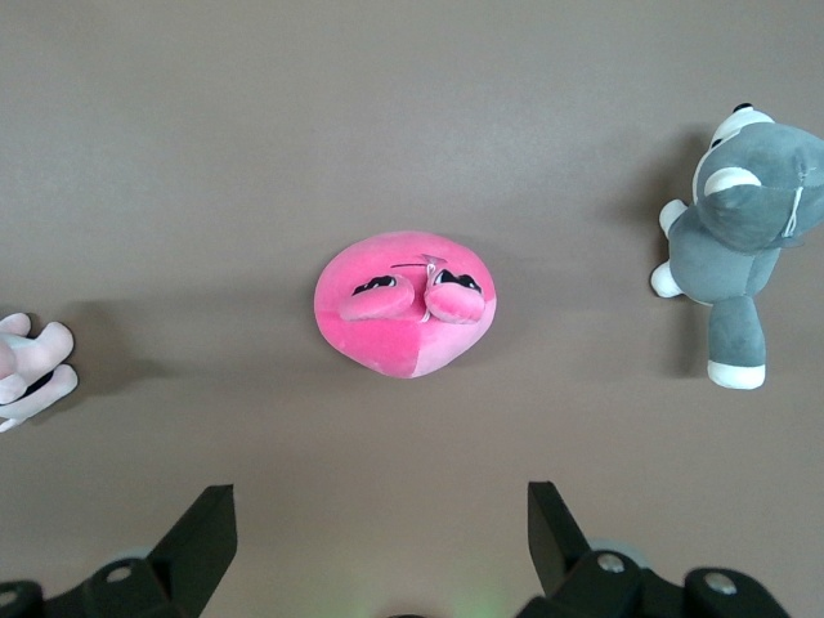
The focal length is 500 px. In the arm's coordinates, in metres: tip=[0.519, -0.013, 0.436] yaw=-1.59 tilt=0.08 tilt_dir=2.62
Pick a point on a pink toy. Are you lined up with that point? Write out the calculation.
Pink toy: at (404, 299)
Going straight down, the gripper lands at: (411, 318)
Gap right in the picture ≈ -0.004 m
Gap up in the picture ≈ 0.023 m
Picture right, in the arm's axes = (cos(yaw), sin(yaw)) = (cos(-1.59), sin(-1.59)) = (-0.019, -1.000)
Picture up, in the arm's axes = (-sin(yaw), cos(yaw)) = (1.000, -0.019)
Move = gap right · picture right + gap up · picture up = -0.004 · (-0.019, -1.000) + 0.023 · (1.000, -0.019) = (0.023, 0.004) m
New position = tip + move = (0.519, -0.013) + (0.023, 0.004) = (0.542, -0.009) m
Distance to move = √(0.023² + 0.004²) = 0.023 m
Lined up (within 0.02 m)? 0.023 ≥ 0.02, so no
